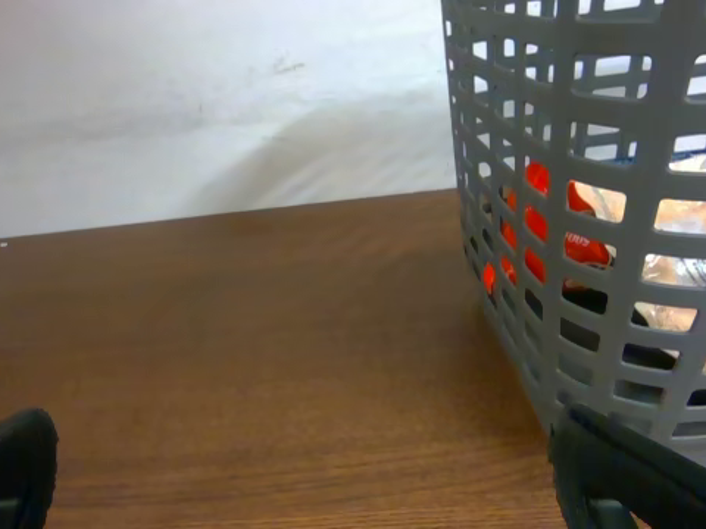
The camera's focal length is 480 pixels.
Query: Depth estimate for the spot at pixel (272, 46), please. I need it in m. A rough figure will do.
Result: About 0.53 meters.
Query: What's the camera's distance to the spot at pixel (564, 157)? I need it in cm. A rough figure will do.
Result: About 18 centimeters.
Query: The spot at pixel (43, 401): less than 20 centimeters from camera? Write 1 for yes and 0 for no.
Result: 0
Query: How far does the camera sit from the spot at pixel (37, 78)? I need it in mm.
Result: About 531 millimeters.
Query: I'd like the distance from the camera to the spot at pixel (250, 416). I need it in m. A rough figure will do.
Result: About 0.32 meters.
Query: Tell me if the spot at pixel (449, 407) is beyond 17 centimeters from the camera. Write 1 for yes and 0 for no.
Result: 1
